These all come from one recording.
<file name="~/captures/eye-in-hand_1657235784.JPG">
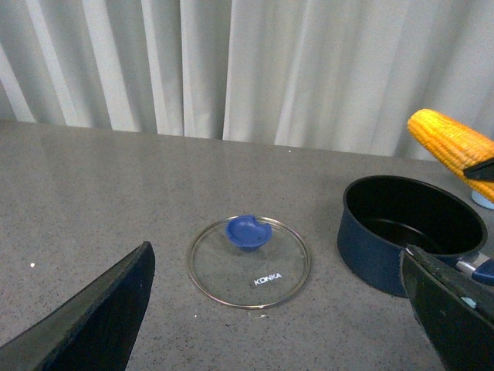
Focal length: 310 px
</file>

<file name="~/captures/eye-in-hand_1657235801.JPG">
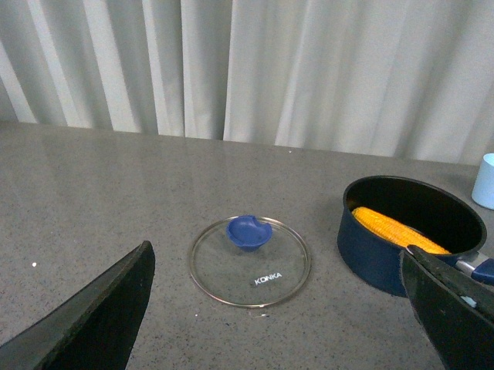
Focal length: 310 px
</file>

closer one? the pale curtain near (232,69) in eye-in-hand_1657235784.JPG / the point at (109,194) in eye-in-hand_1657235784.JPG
the point at (109,194) in eye-in-hand_1657235784.JPG

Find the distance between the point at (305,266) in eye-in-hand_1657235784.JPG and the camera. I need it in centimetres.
41.9 centimeters

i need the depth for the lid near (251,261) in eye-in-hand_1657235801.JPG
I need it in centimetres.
42.4 centimeters

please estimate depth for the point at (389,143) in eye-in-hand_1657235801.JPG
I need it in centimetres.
70.3 centimeters

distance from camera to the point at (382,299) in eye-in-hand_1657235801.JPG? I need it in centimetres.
37.4 centimeters

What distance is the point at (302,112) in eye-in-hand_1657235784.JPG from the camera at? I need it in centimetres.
70.0 centimeters

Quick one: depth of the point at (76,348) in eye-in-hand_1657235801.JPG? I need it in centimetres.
6.3 centimeters

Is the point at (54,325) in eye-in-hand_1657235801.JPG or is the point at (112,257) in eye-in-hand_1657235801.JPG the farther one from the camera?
the point at (112,257) in eye-in-hand_1657235801.JPG

